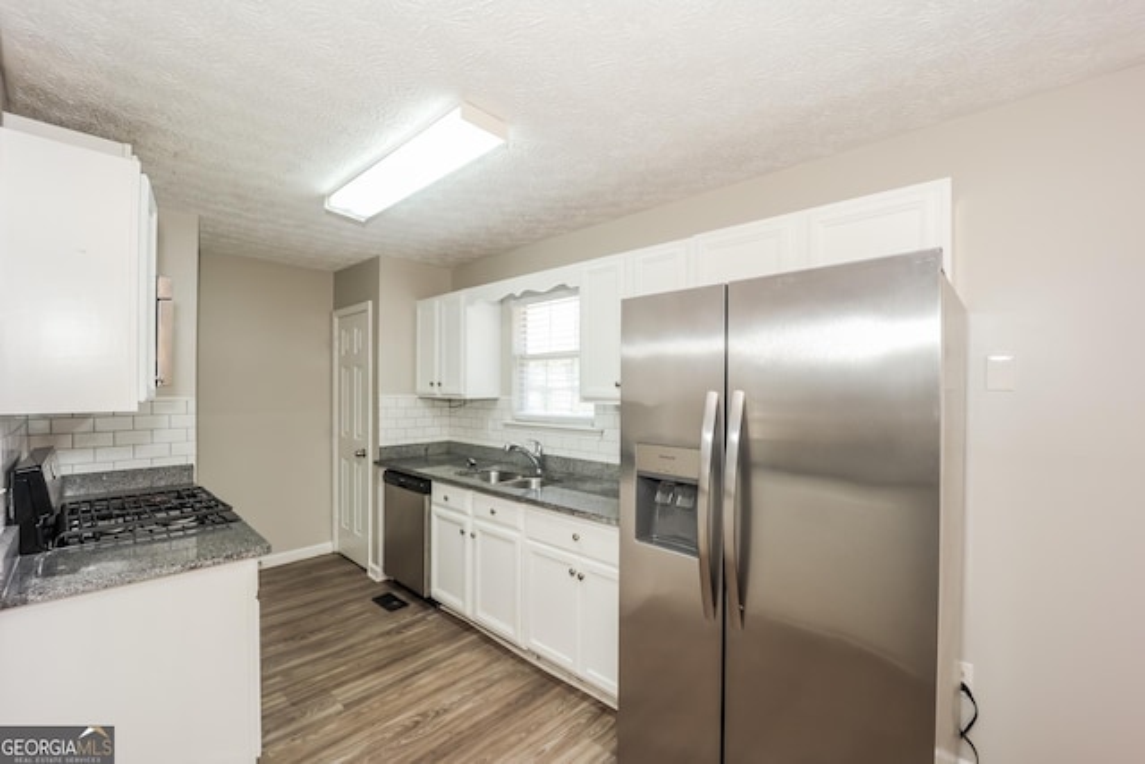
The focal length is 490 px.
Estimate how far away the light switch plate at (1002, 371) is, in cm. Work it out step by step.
Opposite edges: (1000, 354), (1000, 391)
Real size ~ 13.2 cm
Size in pixels = 391 - 354 = 37 px
Distance = focal length * real size / size in pixels = 490 * 13.2 / 37 = 174.8 cm
